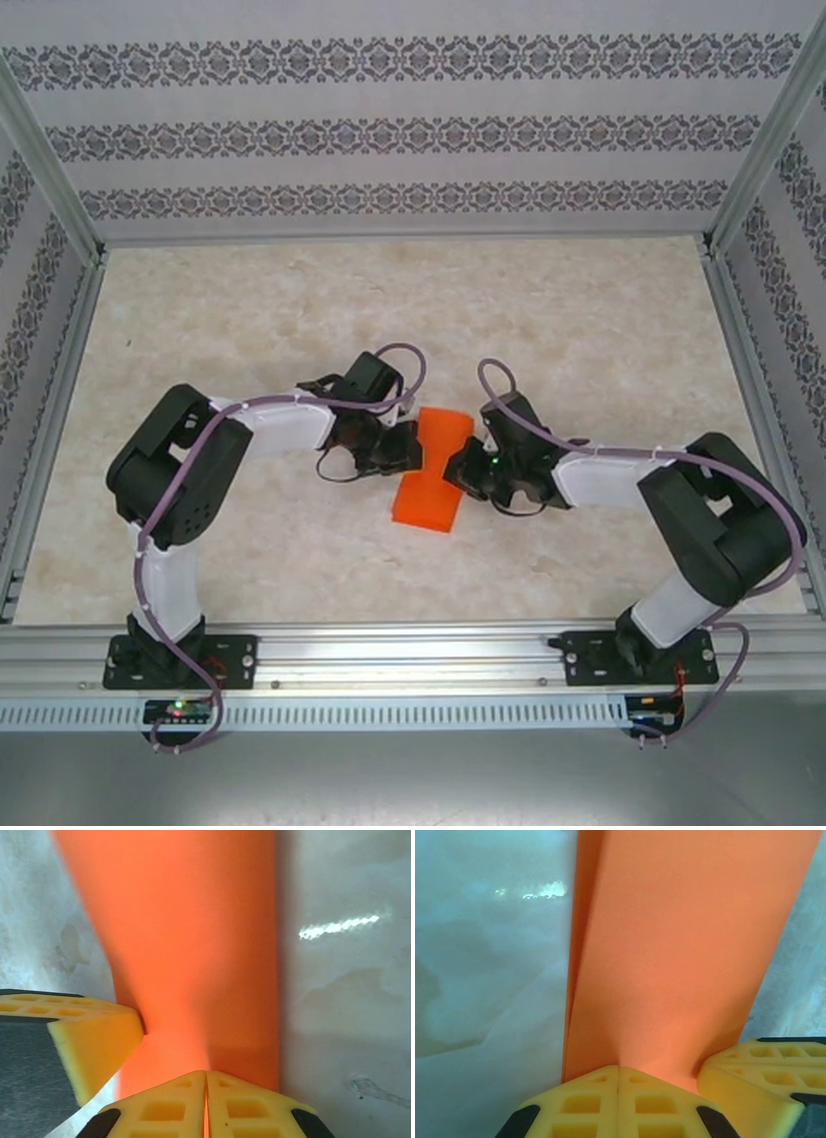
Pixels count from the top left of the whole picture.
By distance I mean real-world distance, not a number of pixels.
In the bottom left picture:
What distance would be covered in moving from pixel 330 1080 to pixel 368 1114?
0.012 m

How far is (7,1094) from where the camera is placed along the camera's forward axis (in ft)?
0.265

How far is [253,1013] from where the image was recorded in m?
0.076

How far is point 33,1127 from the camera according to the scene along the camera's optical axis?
0.275 feet

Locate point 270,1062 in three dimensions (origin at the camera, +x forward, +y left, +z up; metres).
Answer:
(0.078, -0.020, -0.023)

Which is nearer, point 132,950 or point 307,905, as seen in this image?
point 307,905

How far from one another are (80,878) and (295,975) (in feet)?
0.377

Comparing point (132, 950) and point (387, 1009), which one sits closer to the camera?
point (387, 1009)

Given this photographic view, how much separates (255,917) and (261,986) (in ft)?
0.063

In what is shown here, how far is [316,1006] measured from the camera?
67 mm

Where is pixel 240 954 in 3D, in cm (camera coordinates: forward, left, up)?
(7.3, -1.0, 0.9)

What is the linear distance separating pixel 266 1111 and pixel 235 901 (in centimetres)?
5.7

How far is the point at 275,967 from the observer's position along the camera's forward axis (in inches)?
2.72

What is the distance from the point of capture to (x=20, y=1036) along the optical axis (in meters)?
0.081

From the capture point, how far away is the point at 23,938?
0.673ft

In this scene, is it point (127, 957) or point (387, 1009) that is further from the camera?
point (127, 957)

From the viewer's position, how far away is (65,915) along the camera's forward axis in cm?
14.6
